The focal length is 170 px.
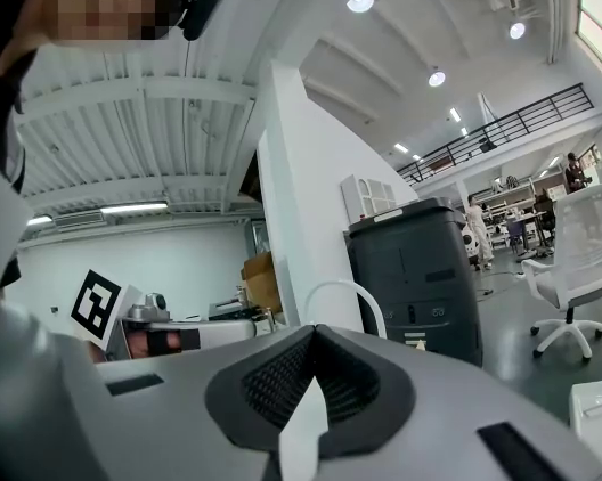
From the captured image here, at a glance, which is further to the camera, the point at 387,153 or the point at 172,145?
the point at 387,153

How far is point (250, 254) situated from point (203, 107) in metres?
2.01

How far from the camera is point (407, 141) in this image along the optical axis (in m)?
4.76

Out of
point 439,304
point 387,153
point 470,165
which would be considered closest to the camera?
point 439,304

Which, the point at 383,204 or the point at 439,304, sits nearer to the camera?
the point at 439,304

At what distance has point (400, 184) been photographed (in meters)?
2.98

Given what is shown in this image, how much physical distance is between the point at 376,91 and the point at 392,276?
609.0 cm

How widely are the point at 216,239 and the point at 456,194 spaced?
694.4cm

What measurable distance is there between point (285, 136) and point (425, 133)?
6038 mm

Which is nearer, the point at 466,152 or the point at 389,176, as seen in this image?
the point at 389,176

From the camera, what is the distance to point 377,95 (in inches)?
162.39

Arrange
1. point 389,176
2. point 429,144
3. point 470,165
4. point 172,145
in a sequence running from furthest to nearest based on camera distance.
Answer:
point 429,144, point 470,165, point 389,176, point 172,145

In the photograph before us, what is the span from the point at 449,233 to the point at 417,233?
13.5 cm

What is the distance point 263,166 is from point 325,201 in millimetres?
1239

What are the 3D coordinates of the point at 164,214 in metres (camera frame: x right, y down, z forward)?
(-3.006, -0.564, 3.294)

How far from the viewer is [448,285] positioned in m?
0.54

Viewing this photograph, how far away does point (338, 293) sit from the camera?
74.2 centimetres

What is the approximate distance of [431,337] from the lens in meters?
0.57

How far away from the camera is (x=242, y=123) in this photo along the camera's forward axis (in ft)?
5.03

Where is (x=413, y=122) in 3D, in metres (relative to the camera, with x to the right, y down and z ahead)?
(3.435, -3.746, 4.125)

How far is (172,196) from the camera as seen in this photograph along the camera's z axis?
9.281 ft

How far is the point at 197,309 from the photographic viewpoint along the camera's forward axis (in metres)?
3.22

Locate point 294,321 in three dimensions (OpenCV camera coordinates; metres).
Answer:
(-0.067, 0.767, 1.532)
